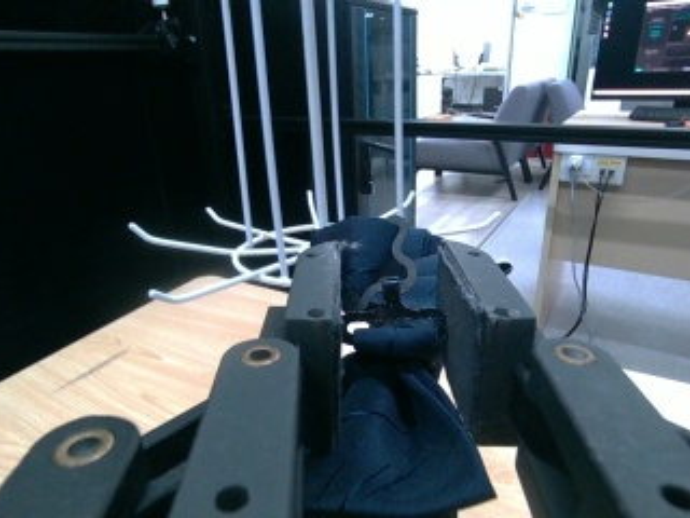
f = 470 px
How far is pixel (61, 359) from where the picture was taken?
A) 0.5 m B) 0.3 m
A)
Which object lies further away from the lens, pixel (542, 322) or pixel (18, 331)?
A) pixel (542, 322) B) pixel (18, 331)
A)
I'd like to know which is nearer the camera: pixel (48, 89) or pixel (361, 206).
A) pixel (48, 89) B) pixel (361, 206)
A)
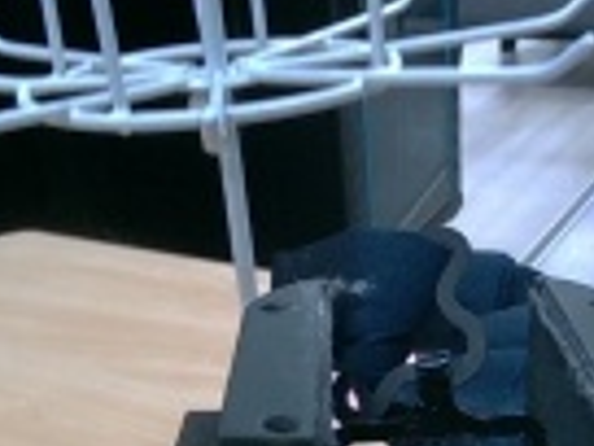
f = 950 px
How far is pixel (89, 391) from where the picture was taken?
A) 0.5 m B) 0.2 m C) 0.1 m D) 0.3 m
A)
Which object lies further away from the lens, pixel (172, 408) or pixel (578, 216)?
A) pixel (172, 408) B) pixel (578, 216)
B)
I'd like to know which is nearer the camera: pixel (111, 216) or pixel (63, 386).
A) pixel (63, 386) B) pixel (111, 216)
A)
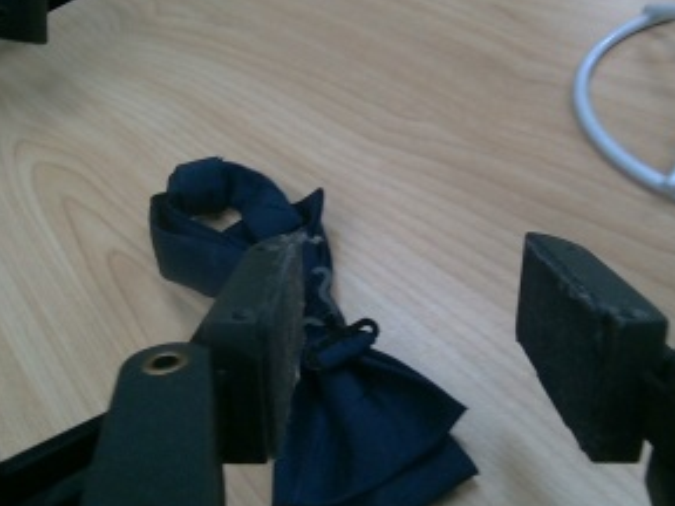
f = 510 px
How far is pixel (509, 69) from where the picture was taken?
A) 0.2 m B) 0.1 m
A)
Which object lies further away from the lens, pixel (87, 375) or pixel (120, 73)?
A) pixel (87, 375) B) pixel (120, 73)
B)
I'd like to know which is nearer the camera: pixel (420, 284) or pixel (631, 359).
A) pixel (420, 284) B) pixel (631, 359)
B)
